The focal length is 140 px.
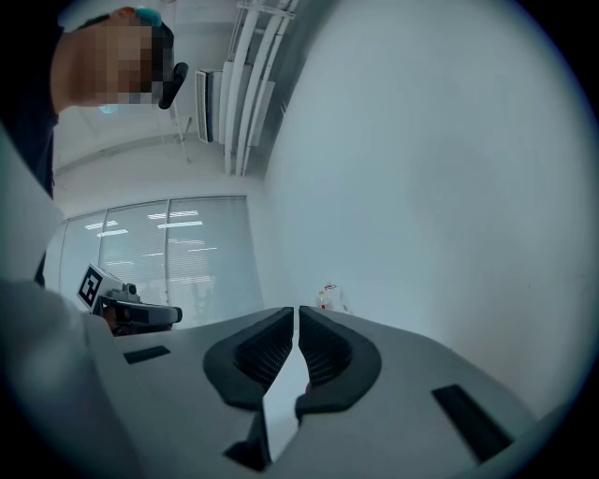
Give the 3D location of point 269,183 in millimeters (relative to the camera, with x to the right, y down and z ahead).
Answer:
(-442, -764, 1922)

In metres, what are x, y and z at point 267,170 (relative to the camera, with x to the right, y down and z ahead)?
(-0.494, -1.002, 1.983)

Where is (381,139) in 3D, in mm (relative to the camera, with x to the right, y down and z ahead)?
(325, -390, 453)

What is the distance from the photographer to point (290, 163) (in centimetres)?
121.7

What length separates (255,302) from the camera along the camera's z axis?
1636 mm

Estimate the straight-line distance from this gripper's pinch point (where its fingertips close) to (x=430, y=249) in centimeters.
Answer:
49.2

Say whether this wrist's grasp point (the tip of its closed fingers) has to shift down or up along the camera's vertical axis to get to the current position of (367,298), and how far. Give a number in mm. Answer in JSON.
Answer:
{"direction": "down", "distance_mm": 237}

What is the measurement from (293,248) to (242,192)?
1348 millimetres

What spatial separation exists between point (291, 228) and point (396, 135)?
3.458ft

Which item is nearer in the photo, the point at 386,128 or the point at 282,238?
the point at 386,128

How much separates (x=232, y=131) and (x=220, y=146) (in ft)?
3.443

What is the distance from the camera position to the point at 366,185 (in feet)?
1.833

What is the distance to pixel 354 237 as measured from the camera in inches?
25.62

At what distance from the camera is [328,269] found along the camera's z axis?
85.1 centimetres

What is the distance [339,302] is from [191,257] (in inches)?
68.99

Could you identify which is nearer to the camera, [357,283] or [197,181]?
[357,283]

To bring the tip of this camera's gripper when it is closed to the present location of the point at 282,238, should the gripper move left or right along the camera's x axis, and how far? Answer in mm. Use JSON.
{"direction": "left", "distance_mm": 190}

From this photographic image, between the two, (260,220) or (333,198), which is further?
(260,220)

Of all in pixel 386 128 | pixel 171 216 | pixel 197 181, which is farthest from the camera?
pixel 197 181

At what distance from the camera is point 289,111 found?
1140 millimetres

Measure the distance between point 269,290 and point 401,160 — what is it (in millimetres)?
1780

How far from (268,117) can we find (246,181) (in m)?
1.030

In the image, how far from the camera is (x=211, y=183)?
6.144 ft

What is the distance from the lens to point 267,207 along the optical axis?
2.079 metres

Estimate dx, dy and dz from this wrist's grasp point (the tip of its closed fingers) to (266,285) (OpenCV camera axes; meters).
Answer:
(-0.422, 0.565, 1.608)

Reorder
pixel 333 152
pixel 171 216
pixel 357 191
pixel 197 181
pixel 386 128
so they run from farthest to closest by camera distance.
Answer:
pixel 197 181
pixel 171 216
pixel 333 152
pixel 357 191
pixel 386 128

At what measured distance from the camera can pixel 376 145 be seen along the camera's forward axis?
0.477 m
